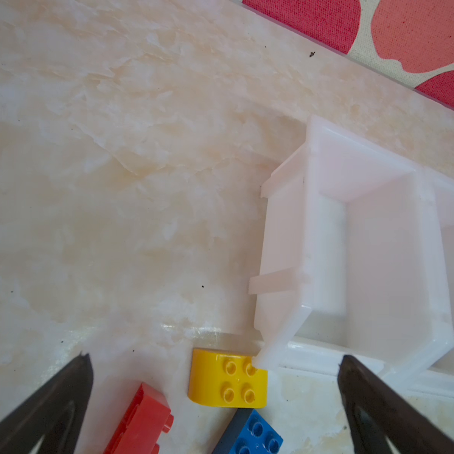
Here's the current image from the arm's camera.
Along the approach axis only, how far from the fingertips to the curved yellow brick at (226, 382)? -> 5.5 centimeters
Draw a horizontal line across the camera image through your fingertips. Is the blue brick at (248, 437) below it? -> yes
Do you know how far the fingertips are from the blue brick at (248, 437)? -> 12.7 centimeters
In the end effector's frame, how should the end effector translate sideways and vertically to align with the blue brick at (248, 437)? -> right: 2.5 centimeters / down: 12.0 centimeters
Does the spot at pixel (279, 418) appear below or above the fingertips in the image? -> below
